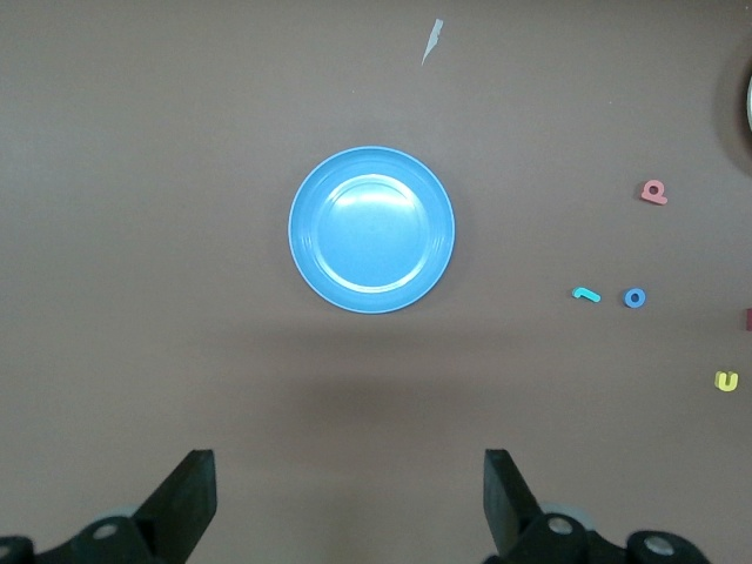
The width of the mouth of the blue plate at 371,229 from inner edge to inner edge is 18.6cm.
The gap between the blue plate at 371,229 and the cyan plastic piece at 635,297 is 22.6cm.
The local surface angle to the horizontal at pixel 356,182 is 6°.
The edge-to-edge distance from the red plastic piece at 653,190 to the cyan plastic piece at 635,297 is 10.4cm.
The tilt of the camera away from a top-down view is 6°.
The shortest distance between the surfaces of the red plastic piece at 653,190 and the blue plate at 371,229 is 23.0cm.
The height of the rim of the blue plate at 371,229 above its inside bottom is 1.8cm.
